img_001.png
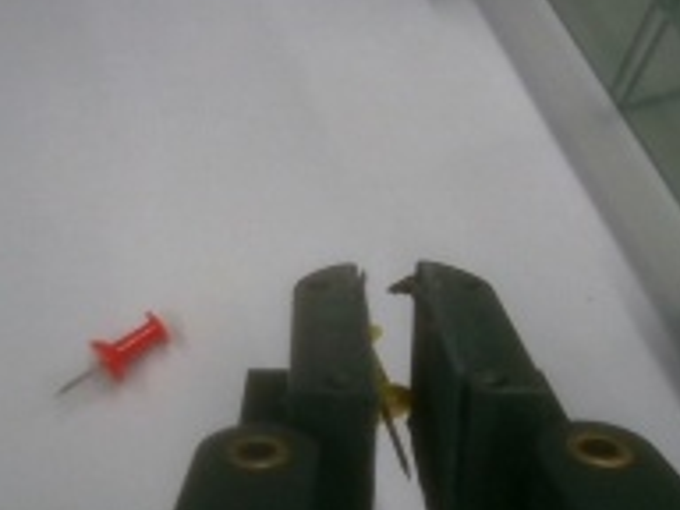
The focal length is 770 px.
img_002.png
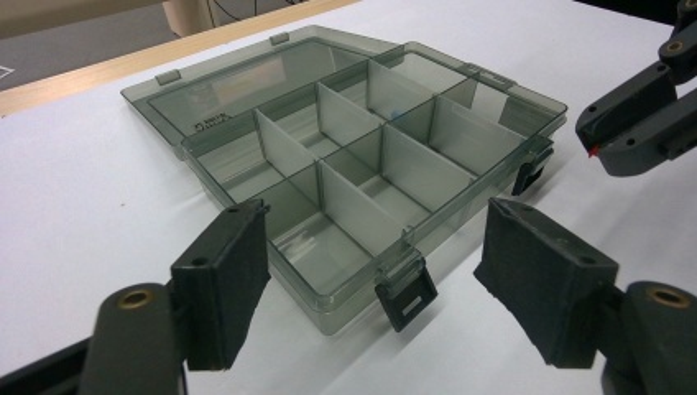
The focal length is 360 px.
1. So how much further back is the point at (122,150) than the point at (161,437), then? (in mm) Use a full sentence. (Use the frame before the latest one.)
The depth offset of the point at (122,150) relative to the point at (161,437) is 27 millimeters.
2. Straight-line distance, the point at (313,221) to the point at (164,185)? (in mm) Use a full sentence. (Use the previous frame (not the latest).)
Between the point at (313,221) and the point at (164,185), the distance is 32 millimeters.
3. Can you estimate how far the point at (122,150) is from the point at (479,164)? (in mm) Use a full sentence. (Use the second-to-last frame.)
The distance from the point at (479,164) to the point at (122,150) is 77 millimeters.
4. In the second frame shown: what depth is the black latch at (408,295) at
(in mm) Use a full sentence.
The camera sees the black latch at (408,295) at a depth of 159 millimeters.
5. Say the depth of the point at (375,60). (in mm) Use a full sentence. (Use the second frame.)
From the lens, the point at (375,60) is about 262 millimeters away.
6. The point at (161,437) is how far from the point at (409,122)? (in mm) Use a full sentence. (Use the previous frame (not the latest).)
Measured in 3D, the distance from the point at (409,122) to the point at (161,437) is 84 millimeters.
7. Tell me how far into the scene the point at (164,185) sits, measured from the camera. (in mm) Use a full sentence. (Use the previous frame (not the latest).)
The point at (164,185) has a depth from the camera of 162 millimeters.
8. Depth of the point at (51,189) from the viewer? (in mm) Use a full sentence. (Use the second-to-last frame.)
The point at (51,189) appears at a camera distance of 161 millimeters.
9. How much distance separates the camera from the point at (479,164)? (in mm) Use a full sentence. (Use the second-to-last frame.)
The point at (479,164) appears at a camera distance of 165 millimeters.
